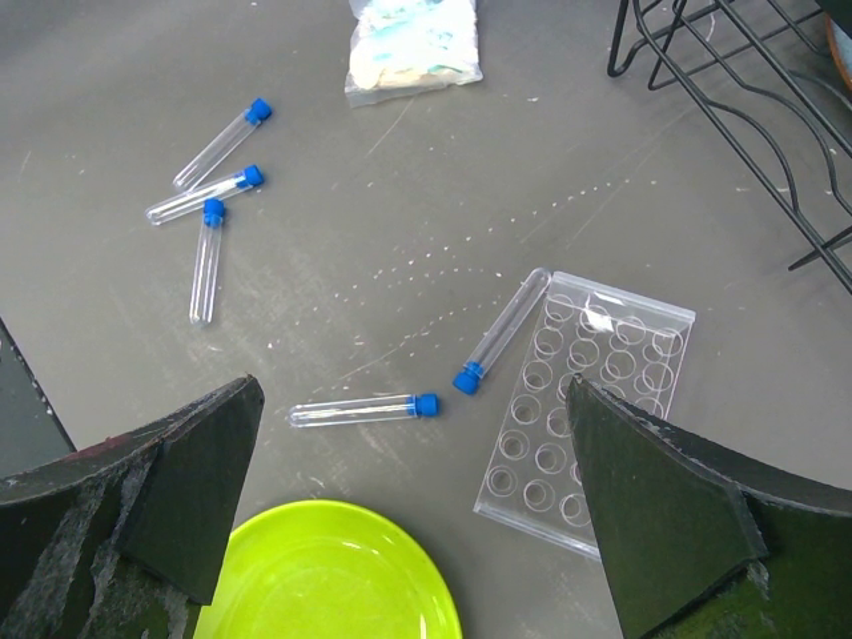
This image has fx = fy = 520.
Prompt: would sliding the lime-green plate at <340, 579> to the right take it further from the gripper? Format: JSON
Response: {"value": false}

Prompt: Is the blue-capped tube at <366, 410> located right or left of the gripper in the camera view? Format: JSON
Response: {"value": "left"}

